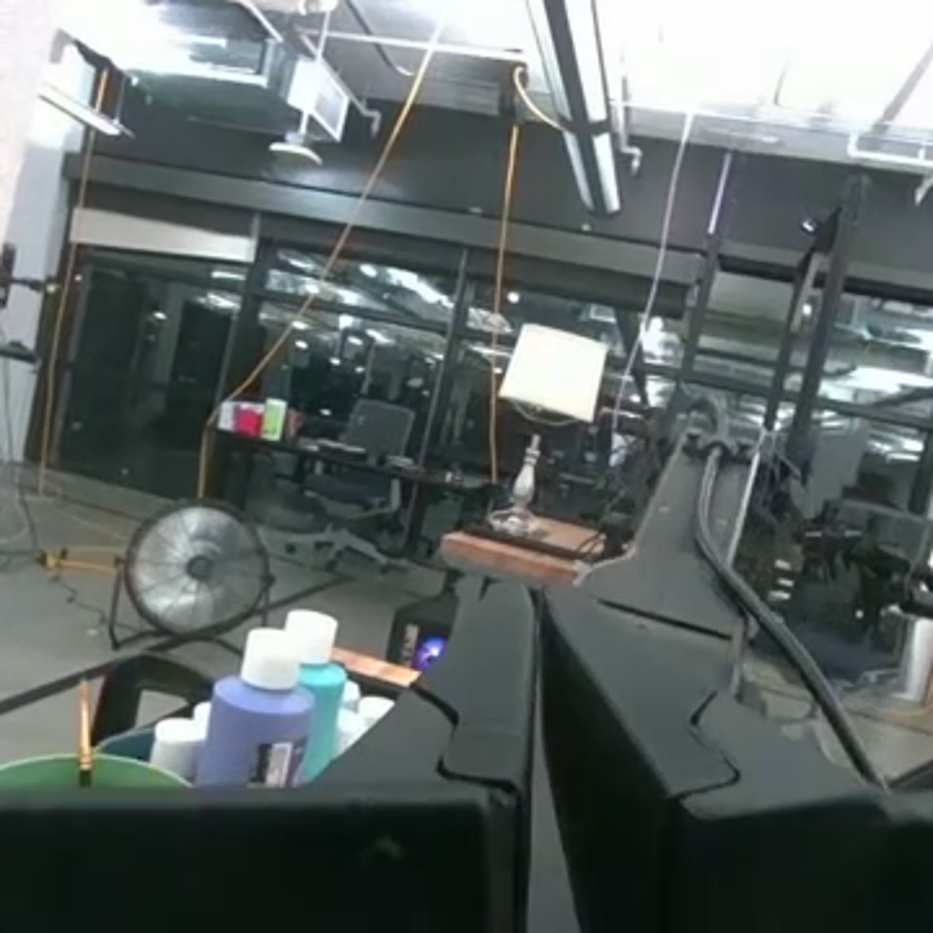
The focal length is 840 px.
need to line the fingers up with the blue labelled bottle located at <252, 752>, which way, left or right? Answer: Left
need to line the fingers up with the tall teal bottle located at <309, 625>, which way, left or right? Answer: Left
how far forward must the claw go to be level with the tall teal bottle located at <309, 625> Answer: Around 304 millimetres
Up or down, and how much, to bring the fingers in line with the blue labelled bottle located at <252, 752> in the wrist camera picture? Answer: 202 millimetres down
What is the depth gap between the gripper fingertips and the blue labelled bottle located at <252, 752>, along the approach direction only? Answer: Around 230 millimetres
